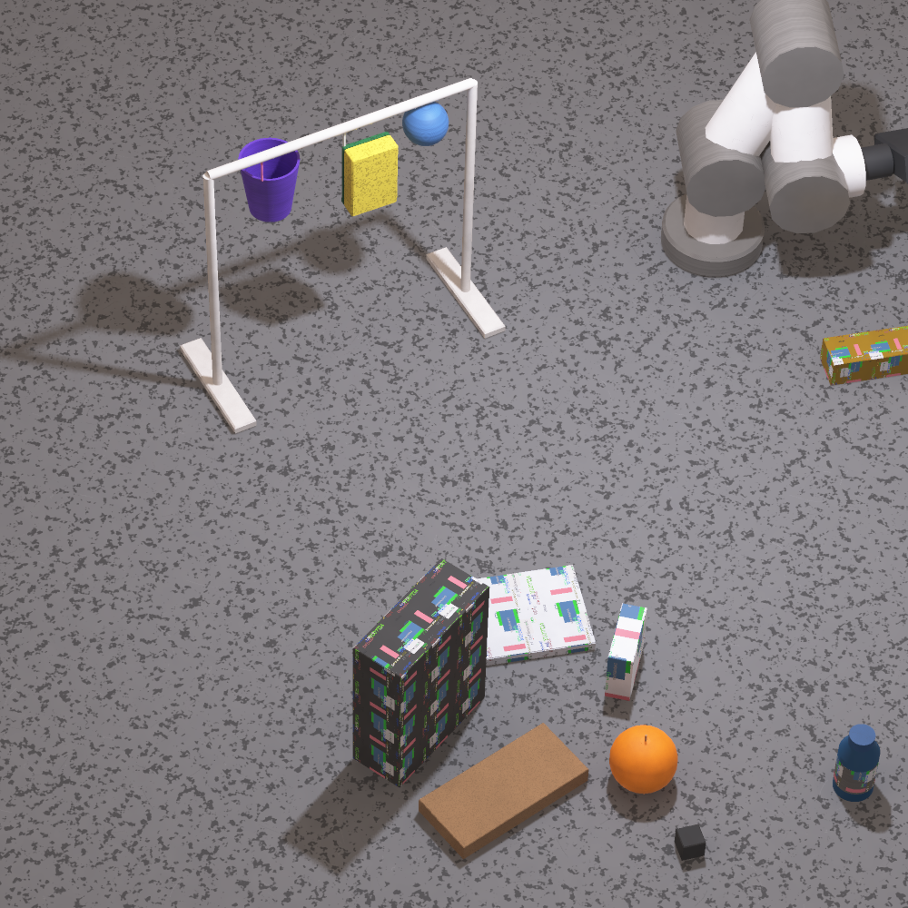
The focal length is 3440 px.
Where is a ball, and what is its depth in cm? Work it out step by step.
Pixel: (426, 124)
Opposite edges: (405, 133), (448, 117)
Apparent span = √((448 − 405)² + (133 − 117)²) = 46 px
True span ≈ 5.5 cm
Depth = focal length × true span / apparent span = 3440 × 5.5 / 46 = 411.3 cm
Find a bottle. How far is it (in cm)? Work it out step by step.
Pixel: (856, 764)
Opposite edges: (836, 759), (877, 766)
Apparent span = √((877 − 836)² + (766 − 759)²) = 42 px
True span ≈ 4.7 cm
Depth = focal length × true span / apparent span = 3440 × 4.7 / 42 = 385.0 cm
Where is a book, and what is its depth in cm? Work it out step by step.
Pixel: (536, 616)
Opposite edges: (488, 621), (585, 606)
Apparent span = √((585 − 488)² + (621 − 606)²) = 98 px
True span ≈ 11.7 cm
Depth = focal length × true span / apparent span = 3440 × 11.7 / 98 = 410.7 cm
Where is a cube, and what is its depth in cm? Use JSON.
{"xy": [690, 842], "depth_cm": 386.5}
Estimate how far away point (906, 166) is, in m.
4.339
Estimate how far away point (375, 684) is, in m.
3.826
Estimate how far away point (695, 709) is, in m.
4.021
